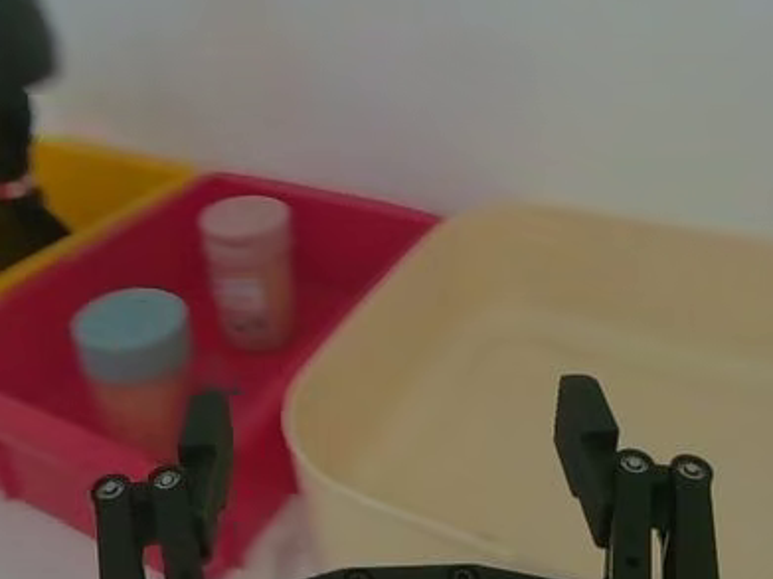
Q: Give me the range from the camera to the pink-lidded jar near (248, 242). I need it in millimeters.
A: Maybe 427 mm.
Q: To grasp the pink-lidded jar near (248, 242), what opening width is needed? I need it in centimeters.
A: The pink-lidded jar near (248, 242): about 5 cm.
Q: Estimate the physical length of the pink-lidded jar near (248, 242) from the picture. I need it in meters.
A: It's about 0.09 m long.
